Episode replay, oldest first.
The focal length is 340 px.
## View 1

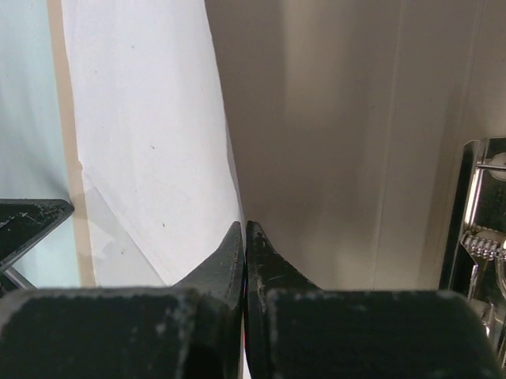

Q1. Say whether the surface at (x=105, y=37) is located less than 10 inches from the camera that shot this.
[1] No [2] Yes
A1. [2]

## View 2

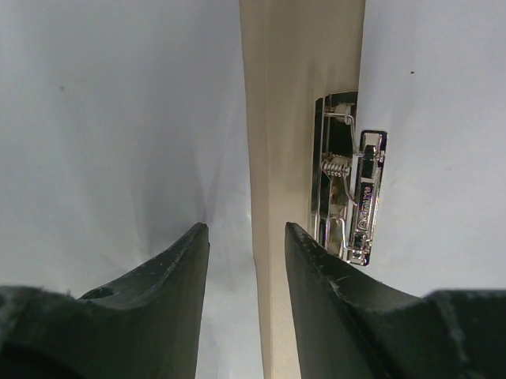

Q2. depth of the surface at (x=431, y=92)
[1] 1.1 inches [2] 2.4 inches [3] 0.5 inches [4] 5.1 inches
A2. [4]

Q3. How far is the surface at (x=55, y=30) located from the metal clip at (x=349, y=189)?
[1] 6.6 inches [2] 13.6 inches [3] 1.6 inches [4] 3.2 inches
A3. [1]

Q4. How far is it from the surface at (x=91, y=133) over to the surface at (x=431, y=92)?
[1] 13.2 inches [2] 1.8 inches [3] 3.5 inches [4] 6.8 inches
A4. [4]

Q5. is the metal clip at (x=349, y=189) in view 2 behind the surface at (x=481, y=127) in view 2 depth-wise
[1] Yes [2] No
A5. [1]

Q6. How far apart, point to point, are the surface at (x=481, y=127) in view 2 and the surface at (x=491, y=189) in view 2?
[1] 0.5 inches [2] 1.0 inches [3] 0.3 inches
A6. [2]

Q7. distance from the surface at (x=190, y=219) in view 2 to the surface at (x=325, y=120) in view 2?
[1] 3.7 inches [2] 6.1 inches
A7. [1]

